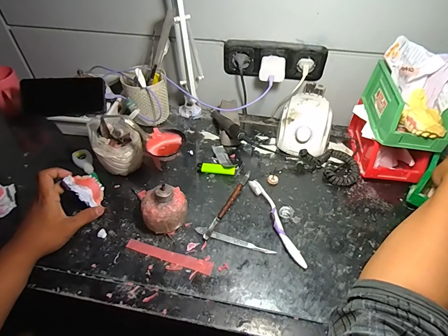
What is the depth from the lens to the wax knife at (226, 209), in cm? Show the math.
Opposite edges: (250, 172), (204, 239)
Physical span across the view ≈ 15.2 cm
Span in pixels = √((250 − 204)² + (239 − 172)²) = 81 px
Focal length ≈ 290 px
Depth = focal length × physical span / span in pixels = 290 × 15.2 / 81 = 54.4 cm
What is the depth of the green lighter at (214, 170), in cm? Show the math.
Opposite edges: (198, 167), (235, 170)
Physical span across the view ≈ 7.7 cm
Span in pixels = √((235 − 198)² + (170 − 167)²) = 37 px
Depth = focal length × physical span / span in pixels = 290 × 7.7 / 37 = 60.4 cm
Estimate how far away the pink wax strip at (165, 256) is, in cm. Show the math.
Opposite edges: (128, 241), (212, 269)
Physical span across the view ≈ 14.2 cm
Span in pixels = √((212 − 128)² + (269 − 241)²) = 89 px
Depth = focal length × physical span / span in pixels = 290 × 14.2 / 89 = 46.3 cm
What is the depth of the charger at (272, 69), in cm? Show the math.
Opposite edges: (274, 55), (274, 82)
Physical span across the view ≈ 5.8 cm
Span in pixels = 82 − 55 = 27 px
Depth = focal length × physical span / span in pixels = 290 × 5.8 / 27 = 62.3 cm
